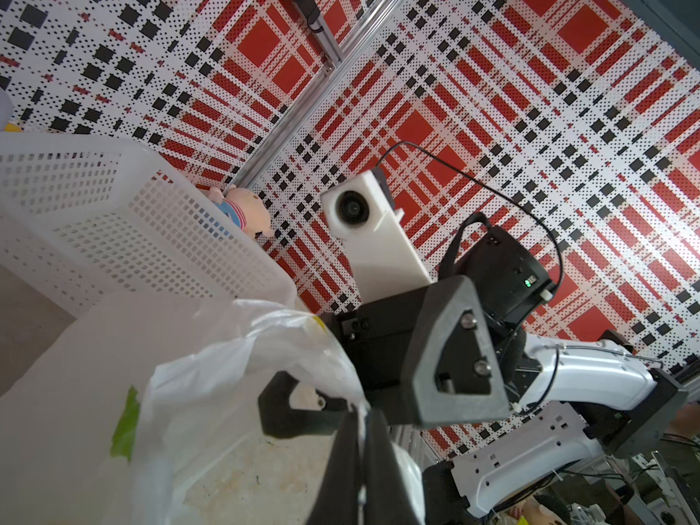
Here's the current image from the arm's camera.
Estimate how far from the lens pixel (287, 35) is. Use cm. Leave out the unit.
61.1
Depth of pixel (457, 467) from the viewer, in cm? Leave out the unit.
43.8
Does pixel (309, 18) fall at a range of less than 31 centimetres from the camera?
No.
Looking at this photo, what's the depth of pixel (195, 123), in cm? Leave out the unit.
64.2
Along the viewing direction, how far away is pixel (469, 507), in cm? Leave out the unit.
40.8
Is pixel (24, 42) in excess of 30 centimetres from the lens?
Yes.
